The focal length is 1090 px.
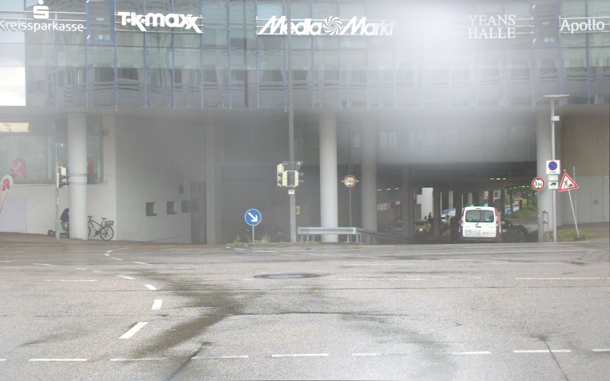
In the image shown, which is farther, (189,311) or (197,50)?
(197,50)

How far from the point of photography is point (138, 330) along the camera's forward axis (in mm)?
11835

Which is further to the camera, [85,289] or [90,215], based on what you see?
[90,215]

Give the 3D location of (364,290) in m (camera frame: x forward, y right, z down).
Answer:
(16.60, 0.94, 1.57)

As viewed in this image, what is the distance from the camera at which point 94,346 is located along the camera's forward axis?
1058 cm

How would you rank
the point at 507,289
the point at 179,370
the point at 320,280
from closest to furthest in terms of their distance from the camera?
the point at 179,370
the point at 507,289
the point at 320,280

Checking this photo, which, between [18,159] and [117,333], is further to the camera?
[18,159]

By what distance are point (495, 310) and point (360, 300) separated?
7.27 ft

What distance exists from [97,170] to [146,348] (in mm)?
37829

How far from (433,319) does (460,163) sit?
54818 mm

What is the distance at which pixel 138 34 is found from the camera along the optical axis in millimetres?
47136

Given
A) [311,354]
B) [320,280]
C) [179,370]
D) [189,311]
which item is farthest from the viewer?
[320,280]

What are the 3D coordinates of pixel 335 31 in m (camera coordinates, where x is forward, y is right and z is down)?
(46.48, 1.40, -6.56)

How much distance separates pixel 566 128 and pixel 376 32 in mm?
13165

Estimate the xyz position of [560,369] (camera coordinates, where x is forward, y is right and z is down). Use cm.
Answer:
(895, 212, 149)

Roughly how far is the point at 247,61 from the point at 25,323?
3437 centimetres

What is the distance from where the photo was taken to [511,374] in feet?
28.3

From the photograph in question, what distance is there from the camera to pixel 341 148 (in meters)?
50.1

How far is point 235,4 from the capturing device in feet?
151

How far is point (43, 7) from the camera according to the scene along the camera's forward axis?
4321cm

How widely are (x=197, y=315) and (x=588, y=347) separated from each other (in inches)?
207

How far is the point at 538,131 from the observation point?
5567 centimetres

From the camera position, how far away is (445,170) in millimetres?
67725
